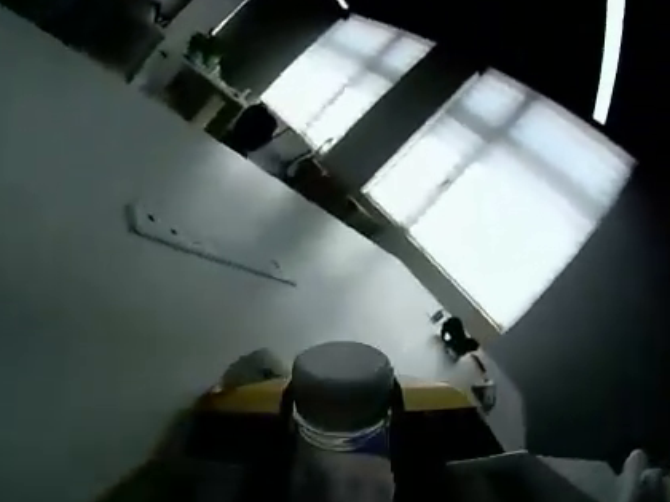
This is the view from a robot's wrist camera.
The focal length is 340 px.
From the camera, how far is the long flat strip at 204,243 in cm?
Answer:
41.1 centimetres
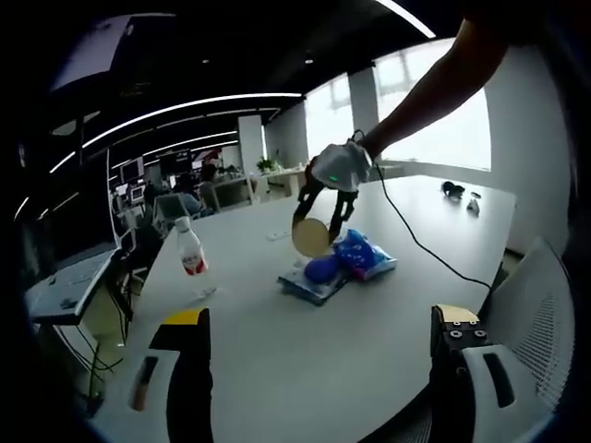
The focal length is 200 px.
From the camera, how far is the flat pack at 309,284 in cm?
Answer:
38.1 centimetres
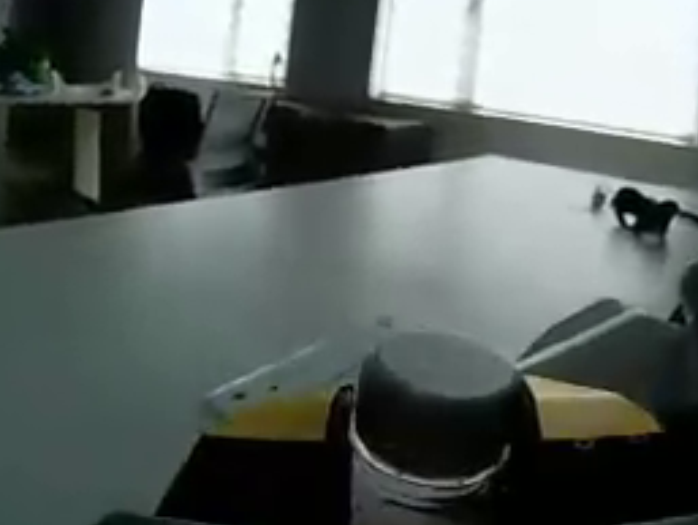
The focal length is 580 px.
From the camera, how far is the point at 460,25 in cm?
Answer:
272.2 centimetres
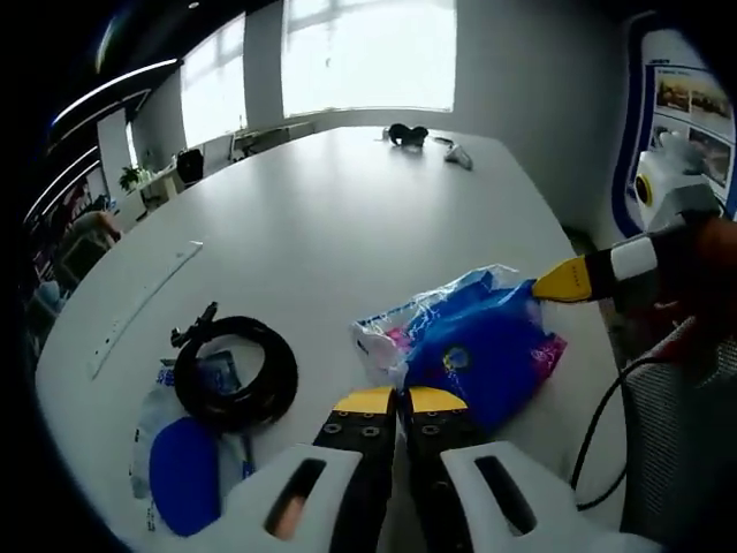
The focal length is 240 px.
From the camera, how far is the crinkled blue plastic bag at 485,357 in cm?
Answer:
13.3 centimetres
